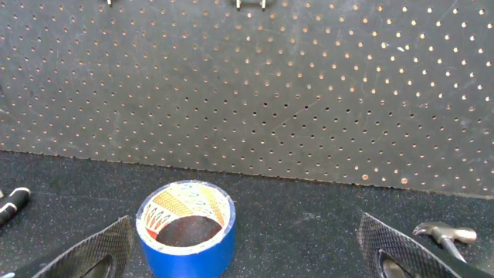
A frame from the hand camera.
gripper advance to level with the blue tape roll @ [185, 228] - 0.126 metres
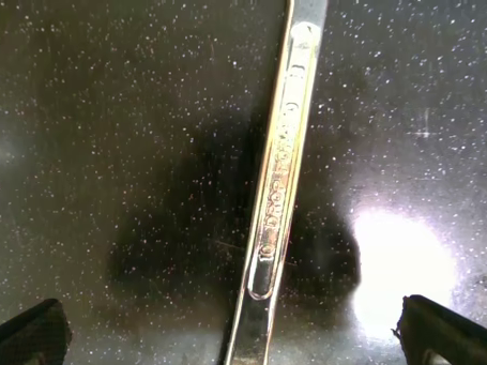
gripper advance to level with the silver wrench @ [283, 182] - 0.034 metres
